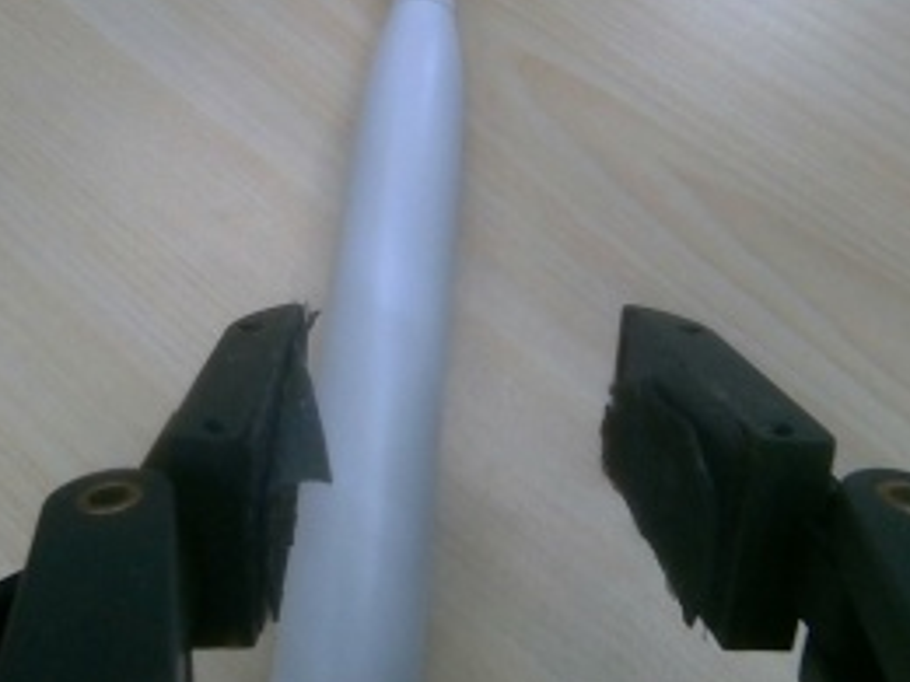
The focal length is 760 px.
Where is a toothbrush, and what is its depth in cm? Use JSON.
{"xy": [348, 652], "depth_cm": 13.3}
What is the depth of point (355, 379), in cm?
15.1
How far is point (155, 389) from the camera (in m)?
0.163
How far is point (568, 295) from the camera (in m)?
0.173
